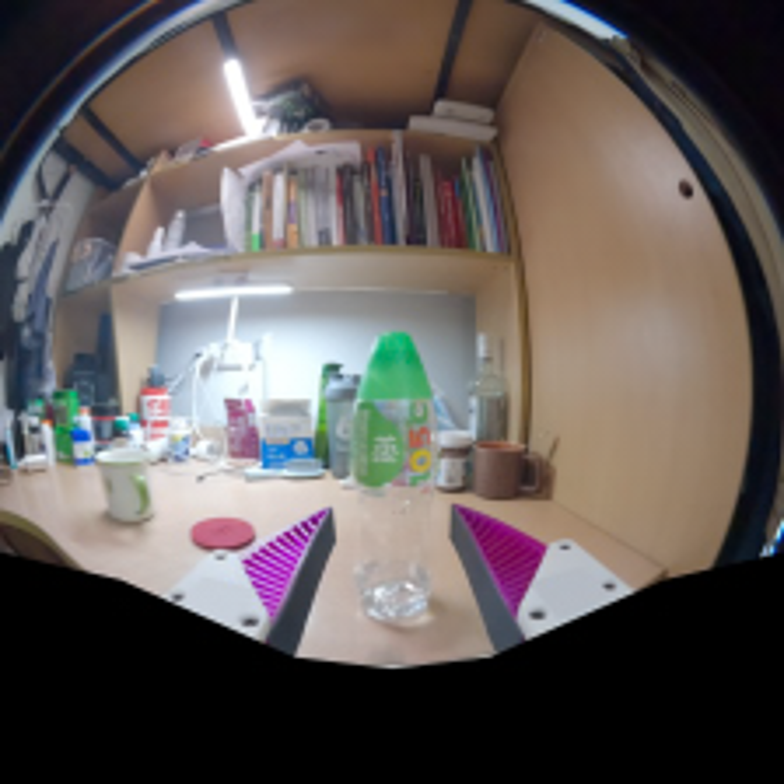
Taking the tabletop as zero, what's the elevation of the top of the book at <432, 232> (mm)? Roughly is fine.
718
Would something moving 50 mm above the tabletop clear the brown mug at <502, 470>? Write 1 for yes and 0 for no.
0
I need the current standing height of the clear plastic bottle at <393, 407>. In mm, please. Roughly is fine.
218
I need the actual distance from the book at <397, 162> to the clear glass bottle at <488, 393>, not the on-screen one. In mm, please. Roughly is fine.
546
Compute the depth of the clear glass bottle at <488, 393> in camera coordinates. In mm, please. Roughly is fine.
623
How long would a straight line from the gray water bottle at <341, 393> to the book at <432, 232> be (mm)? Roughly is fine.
377
